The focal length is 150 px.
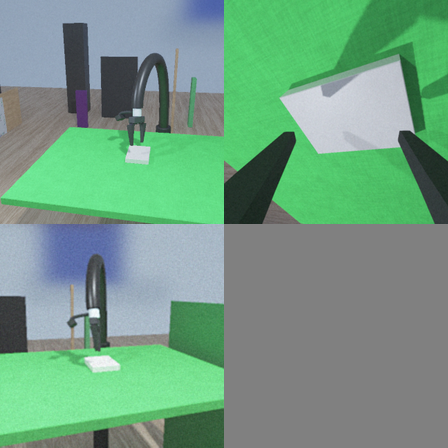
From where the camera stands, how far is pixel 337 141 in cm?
19.9

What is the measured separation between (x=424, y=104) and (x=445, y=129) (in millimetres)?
45

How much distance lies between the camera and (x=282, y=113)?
0.23 meters

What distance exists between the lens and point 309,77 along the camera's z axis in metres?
0.18

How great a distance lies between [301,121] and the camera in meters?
0.20

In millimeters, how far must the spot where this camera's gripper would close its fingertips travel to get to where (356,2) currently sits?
115

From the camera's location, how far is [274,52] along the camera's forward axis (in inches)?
6.76

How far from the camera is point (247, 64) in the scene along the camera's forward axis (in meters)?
0.19

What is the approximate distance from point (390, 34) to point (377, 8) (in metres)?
0.02

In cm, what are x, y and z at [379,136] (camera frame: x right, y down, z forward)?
(5.2, 2.9, 17.2)

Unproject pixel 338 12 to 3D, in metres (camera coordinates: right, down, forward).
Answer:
(0.003, -0.088, 0.130)

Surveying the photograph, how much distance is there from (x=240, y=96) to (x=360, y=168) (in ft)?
0.75

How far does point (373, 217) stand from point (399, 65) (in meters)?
0.39

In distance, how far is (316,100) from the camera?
0.17 metres

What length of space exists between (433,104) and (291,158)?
26.5cm

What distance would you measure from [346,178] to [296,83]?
0.688 feet

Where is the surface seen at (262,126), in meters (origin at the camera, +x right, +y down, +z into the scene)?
(-0.127, 0.026, 0.264)

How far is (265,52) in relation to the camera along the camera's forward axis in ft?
0.58

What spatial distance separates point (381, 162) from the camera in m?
0.23
